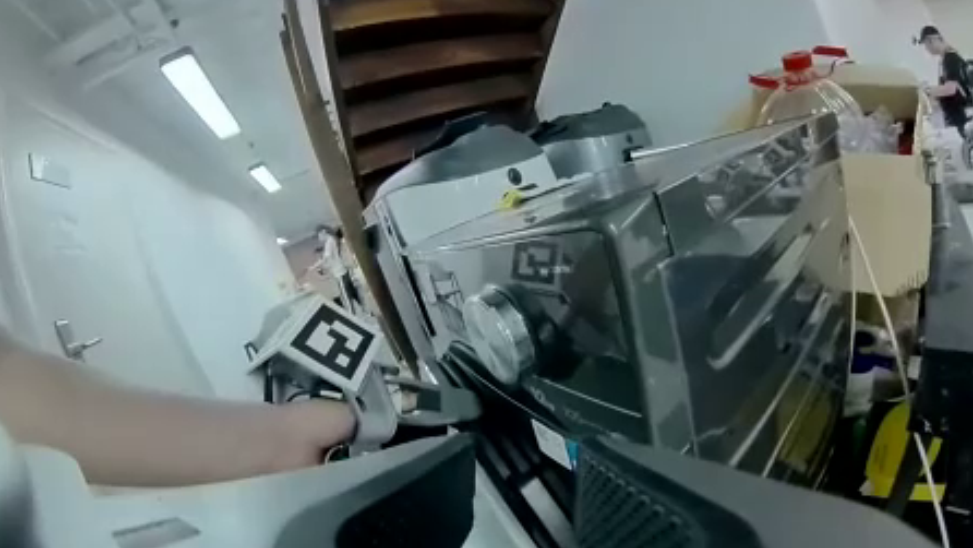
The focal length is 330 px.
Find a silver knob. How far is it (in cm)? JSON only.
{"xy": [498, 330], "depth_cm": 18.9}
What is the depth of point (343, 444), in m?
0.21
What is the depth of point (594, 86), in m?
1.57
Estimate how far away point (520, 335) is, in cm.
18.6
